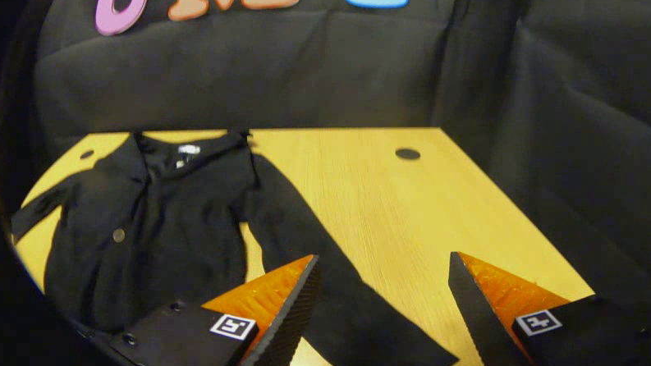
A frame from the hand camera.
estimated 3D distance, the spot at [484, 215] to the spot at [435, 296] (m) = 0.186
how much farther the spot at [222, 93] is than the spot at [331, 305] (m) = 0.430
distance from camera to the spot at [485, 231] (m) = 0.328
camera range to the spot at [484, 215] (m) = 0.359
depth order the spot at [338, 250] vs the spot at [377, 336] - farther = spot at [338, 250]
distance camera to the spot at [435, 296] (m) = 0.252
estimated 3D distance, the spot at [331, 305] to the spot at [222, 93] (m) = 0.667
